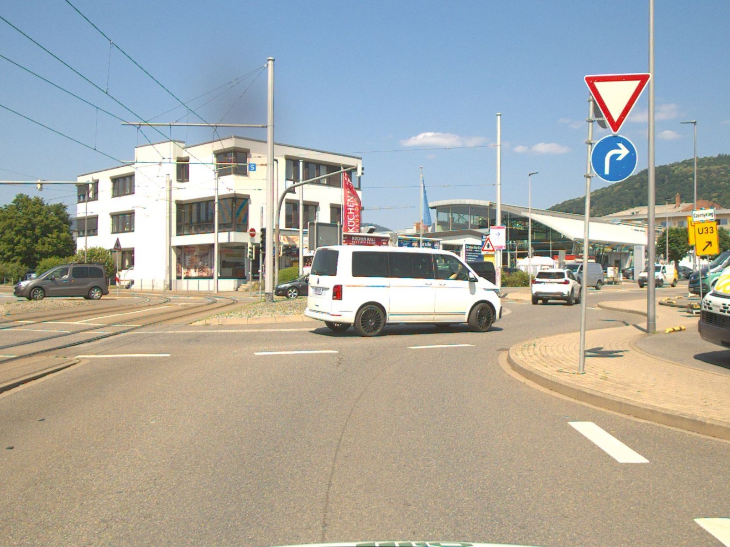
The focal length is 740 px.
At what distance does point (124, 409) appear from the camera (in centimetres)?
806

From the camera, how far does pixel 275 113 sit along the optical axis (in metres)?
31.3

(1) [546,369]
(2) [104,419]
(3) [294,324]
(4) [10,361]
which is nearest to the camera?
(2) [104,419]

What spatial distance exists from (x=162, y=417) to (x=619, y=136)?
6.58m

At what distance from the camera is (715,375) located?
30.9 ft

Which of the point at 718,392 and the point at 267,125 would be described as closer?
the point at 718,392

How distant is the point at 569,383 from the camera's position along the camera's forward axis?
30.0 feet

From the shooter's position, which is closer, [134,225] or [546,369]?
[546,369]

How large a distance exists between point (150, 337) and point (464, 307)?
289 inches

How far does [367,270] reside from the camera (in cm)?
1649

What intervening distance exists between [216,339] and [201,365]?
466cm

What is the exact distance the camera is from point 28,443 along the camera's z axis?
6540 mm

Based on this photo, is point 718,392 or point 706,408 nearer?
point 706,408

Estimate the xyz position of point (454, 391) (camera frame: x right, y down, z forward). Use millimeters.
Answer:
(1124, 1414, 9236)

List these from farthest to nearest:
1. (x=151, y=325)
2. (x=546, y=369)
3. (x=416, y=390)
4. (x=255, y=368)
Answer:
(x=151, y=325)
(x=255, y=368)
(x=546, y=369)
(x=416, y=390)

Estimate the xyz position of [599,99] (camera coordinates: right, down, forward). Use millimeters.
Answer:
(3078, -2185, 9627)

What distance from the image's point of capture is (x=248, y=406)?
8196mm

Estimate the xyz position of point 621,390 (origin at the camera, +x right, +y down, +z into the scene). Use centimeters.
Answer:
(303, 132, 867)

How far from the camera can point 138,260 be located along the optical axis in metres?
64.7

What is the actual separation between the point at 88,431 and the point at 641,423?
538cm

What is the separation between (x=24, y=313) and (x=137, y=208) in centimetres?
4121

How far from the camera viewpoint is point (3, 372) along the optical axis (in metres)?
10.6

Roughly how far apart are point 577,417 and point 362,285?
9.05 meters
